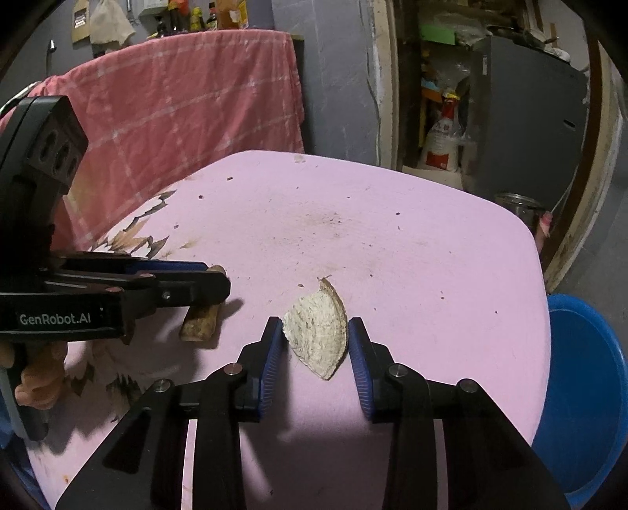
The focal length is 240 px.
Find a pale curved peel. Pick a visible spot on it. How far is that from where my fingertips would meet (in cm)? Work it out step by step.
Where the fingertips would meet: pixel (313, 328), depth ≈ 12.9 cm
Pale curved peel: pixel (318, 341), depth ≈ 11.7 cm
Ahead = object depth - fingertip depth = 11.7 - 12.9 = -1.2 cm
Right of the fingertips ≈ 0.3 cm
Down from the fingertips ≈ 0.4 cm
Total distance = √(ahead² + right² + down²) = √((-1.2)² + 0.3² + 0.4²) = 1.3 cm
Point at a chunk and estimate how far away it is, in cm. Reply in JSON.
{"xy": [200, 320], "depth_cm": 12.0}
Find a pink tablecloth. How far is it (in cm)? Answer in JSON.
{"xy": [393, 255], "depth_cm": 15.9}
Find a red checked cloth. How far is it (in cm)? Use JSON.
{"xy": [177, 110], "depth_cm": 28.9}
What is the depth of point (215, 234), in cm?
19.7
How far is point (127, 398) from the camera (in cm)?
9.0
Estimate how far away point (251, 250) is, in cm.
17.6
